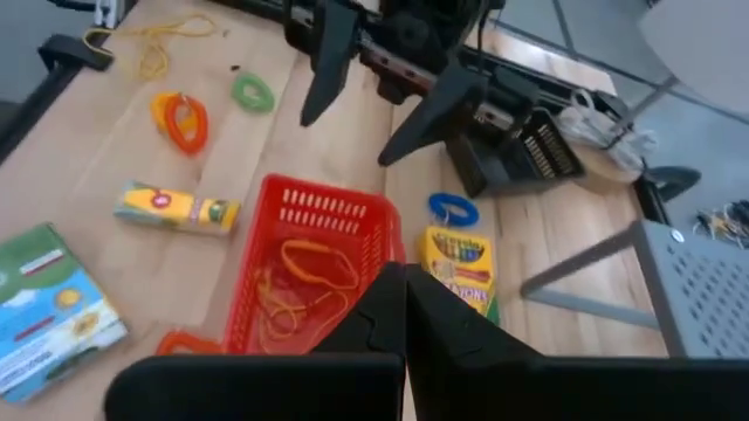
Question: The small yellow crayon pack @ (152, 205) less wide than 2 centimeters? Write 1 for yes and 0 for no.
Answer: 0

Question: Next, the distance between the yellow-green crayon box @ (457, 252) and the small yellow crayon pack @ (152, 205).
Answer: 27.8 centimeters.

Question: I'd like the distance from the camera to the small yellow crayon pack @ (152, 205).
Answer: 31.3 centimeters.

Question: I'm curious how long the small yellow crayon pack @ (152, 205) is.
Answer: 9.2 centimeters.

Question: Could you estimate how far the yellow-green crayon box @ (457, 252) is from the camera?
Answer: 37.9 centimeters.

